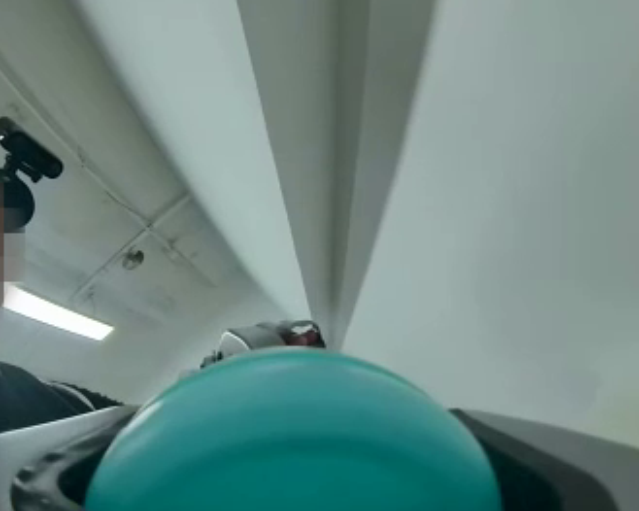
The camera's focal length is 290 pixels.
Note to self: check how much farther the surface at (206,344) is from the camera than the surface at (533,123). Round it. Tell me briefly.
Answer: The surface at (206,344) sits 3.2 meters further back.
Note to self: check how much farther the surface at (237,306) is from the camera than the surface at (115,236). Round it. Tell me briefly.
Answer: The surface at (237,306) sits 1.3 meters further back.
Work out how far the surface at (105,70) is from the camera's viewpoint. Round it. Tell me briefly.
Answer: The depth is 1.3 meters.
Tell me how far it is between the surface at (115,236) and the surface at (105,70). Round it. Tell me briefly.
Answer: I'd say 1.5 meters.
